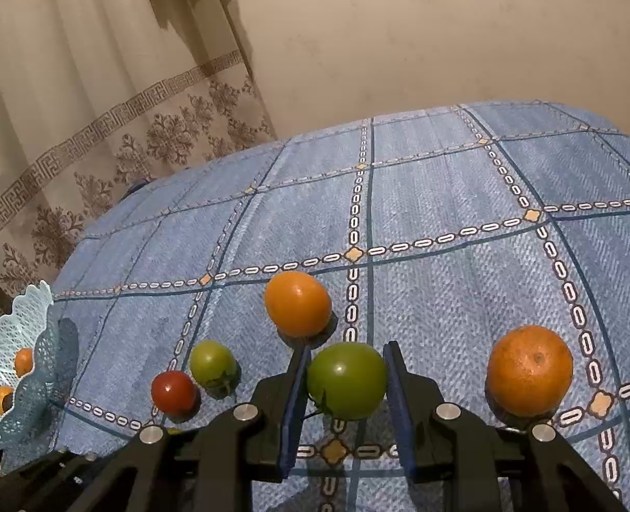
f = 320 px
How far are the spot at pixel column 489, row 403 and the green tomato at pixel column 347, row 379 from each other, in centimeters? 7.3 cm
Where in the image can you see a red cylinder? Not in frame
Distance between the spot at pixel column 230, row 325 and the blue patterned tablecloth at pixel column 452, row 198 please
Report lengths in centimeters. 18.8 cm
Check whether the camera can see an orange. Yes
At which pixel can you see a patterned curtain, and how far away, in centimeters? column 91, row 136, 52.0 cm
